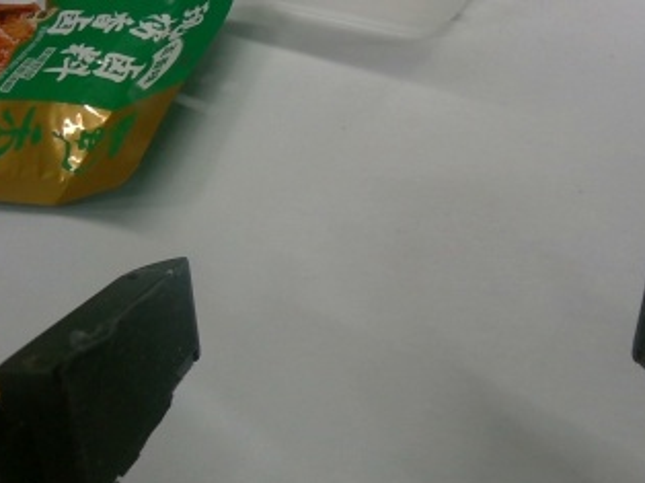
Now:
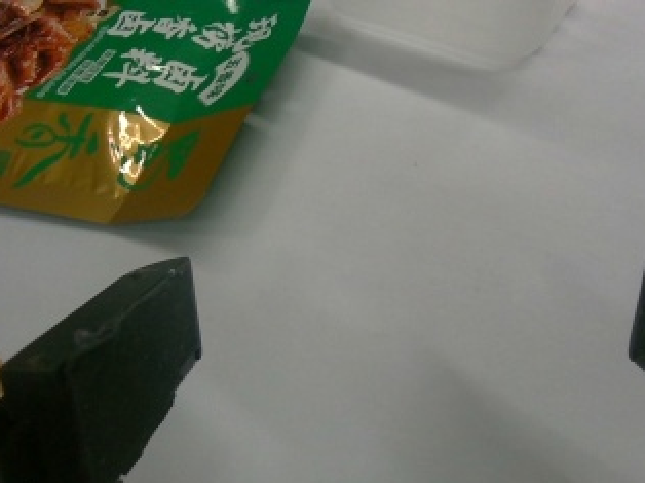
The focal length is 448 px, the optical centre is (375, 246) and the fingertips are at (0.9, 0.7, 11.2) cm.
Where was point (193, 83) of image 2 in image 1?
[133, 72]
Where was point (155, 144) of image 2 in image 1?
[97, 130]
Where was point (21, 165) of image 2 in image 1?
out of view
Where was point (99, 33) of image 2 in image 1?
[39, 33]
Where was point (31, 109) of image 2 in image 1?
out of view
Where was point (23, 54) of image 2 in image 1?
out of view
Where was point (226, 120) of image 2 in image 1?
[159, 100]
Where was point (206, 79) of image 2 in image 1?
[144, 67]
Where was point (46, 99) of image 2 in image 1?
out of view
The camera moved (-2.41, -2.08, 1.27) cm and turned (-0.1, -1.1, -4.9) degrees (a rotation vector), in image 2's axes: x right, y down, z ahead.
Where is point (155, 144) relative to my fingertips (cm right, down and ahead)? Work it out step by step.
Match in image 1: (97, 130)
Lens distortion: small
Corrected for the turn = (97, 130) rotated by (0.1, 1.1, 4.9) degrees = (119, 108)
Shift in x = 119 - 155 = -36 px
Pixels from centre = 119 - 375 = -256 px
Depth = (focal length × move right - pixels from centre × move ahead) / shift = (448 × (-2.41) - (-256) × 1.27) / (-36) = (-1079.68 - (-325.12)) / (-36) = -754.56 / (-36) = 21.0 cm
Right of the camera = (x - centre x) × depth / focal length = (155 - 375) × 21.0 / 448 = -10.3 cm
Down from the camera = (y - centre y) × depth / focal length = (144 - 246) × 21.0 / 448 = -4.8 cm
From the fingertips = (right, down, depth) - fingertips = (-10.3, -4.8, 21.0) - (0.9, 0.7, 11.2) = (-11.2, -5.5, 9.8) cm
Would closing now pinch that exact spot? no
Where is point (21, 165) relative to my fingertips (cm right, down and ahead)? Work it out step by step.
Match in image 1: out of view, so can't triangulate
Depth by eye ≈ 20.5 cm
Right of the camera ≈ -16.4 cm
Down from the camera ≈ -3.7 cm
From the fingertips = (right, down, depth) - fingertips = (-16.4, -3.7, 20.5) - (0.9, 0.7, 11.2) = (-17.3, -4.4, 9.3) cm
Would closing now pinch that exact spot? no
